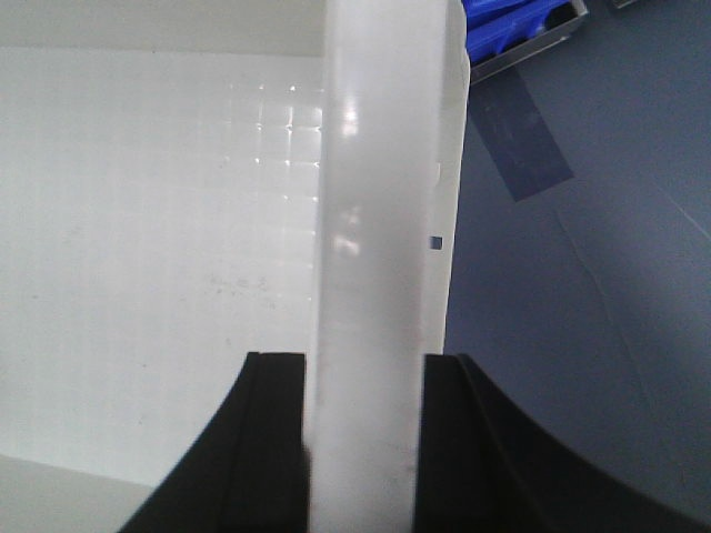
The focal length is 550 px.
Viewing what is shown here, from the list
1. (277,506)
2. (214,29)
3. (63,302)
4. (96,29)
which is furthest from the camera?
(63,302)

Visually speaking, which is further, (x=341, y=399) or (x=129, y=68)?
(x=129, y=68)

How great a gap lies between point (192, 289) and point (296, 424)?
0.365 m

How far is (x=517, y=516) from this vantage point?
68 millimetres

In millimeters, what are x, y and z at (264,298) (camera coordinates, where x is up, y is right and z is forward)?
(-38, -70, 426)

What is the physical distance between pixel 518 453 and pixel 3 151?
0.617 meters

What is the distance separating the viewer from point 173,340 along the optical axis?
1.463ft

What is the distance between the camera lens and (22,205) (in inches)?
22.15

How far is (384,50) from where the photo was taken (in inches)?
3.35

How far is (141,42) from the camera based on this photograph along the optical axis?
1.385ft

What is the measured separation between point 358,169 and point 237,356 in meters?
0.381

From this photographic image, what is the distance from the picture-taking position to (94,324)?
1.586ft

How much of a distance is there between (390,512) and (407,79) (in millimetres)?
66

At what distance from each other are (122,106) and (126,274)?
14.9cm

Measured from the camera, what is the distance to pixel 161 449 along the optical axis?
47.6 centimetres

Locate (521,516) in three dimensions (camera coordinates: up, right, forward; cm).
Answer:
(-3.2, 2.0, 6.7)

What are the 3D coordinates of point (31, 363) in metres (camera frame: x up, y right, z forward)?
(-0.117, -0.331, 0.566)

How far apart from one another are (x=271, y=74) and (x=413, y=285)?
33.8 cm

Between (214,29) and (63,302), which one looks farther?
(63,302)

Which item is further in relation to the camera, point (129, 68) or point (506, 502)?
point (129, 68)

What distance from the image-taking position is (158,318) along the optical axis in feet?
1.460

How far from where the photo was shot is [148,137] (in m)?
0.457

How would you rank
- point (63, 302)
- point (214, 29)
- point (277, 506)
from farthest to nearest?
point (63, 302)
point (214, 29)
point (277, 506)
